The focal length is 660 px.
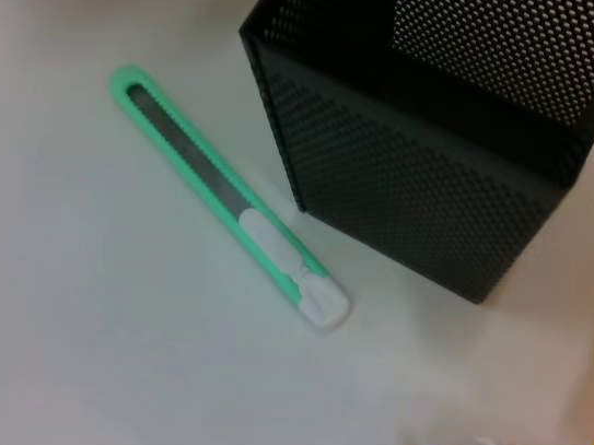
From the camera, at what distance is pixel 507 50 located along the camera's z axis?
209 mm

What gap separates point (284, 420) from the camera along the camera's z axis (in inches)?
8.42

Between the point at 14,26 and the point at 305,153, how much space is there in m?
0.165

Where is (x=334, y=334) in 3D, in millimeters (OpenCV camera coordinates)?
(12, 37, 221)

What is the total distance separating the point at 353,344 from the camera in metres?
0.219

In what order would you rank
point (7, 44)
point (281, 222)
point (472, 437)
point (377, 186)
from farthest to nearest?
point (7, 44)
point (281, 222)
point (472, 437)
point (377, 186)

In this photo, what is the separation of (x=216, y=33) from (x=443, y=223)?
140mm

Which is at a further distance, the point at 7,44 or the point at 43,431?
the point at 7,44

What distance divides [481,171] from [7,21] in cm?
22.6

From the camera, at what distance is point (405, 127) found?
131mm

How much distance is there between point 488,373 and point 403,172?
0.091 meters

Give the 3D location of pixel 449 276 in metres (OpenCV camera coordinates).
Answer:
(0.047, 0.017, 0.206)

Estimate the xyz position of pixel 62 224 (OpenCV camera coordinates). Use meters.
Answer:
(-0.085, 0.001, 0.245)

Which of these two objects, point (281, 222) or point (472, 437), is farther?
point (281, 222)

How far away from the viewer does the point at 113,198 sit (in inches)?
9.67

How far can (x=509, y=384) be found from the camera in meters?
0.209

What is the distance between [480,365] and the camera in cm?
21.2

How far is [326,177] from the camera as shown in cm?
18.6

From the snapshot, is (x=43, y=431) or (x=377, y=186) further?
(x=43, y=431)

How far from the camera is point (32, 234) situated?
9.64 inches

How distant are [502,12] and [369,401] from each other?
0.127m

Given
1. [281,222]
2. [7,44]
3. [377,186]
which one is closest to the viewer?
[377,186]

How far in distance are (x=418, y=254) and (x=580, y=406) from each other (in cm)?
6.8
